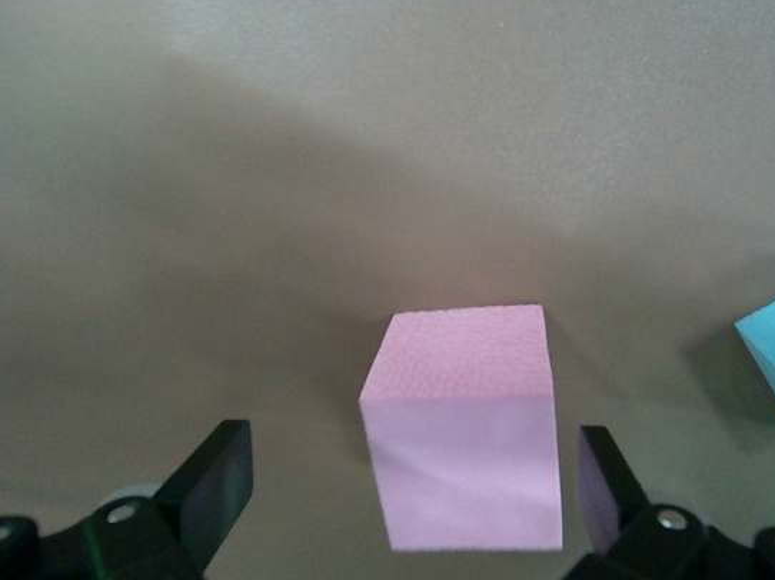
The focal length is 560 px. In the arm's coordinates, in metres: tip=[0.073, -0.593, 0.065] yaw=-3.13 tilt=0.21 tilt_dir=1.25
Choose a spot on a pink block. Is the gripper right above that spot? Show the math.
Pink block: pixel (456, 397)
Spot straight below the gripper: (418, 438)
Gap right in the picture ≈ 0.012 m
Gap up in the picture ≈ 0.015 m
Picture right, in the arm's axes = (cos(yaw), sin(yaw)) = (cos(-3.13), sin(-3.13)) = (-1.000, -0.012)
Picture up, in the arm's axes = (-sin(yaw), cos(yaw)) = (0.012, -1.000)
Move = gap right × picture right + gap up × picture up = 0.012 × (-1.000, -0.012) + 0.015 × (0.012, -1.000) = (-0.012, -0.015) m
Target = tip + move = (0.073, -0.593) + (-0.012, -0.015) = (0.061, -0.608) m
Length of the move = √((-0.012)² + (-0.015)²) = 0.019 m
Lined up (within 0.02 m)? 0.019 < 0.02, so yes
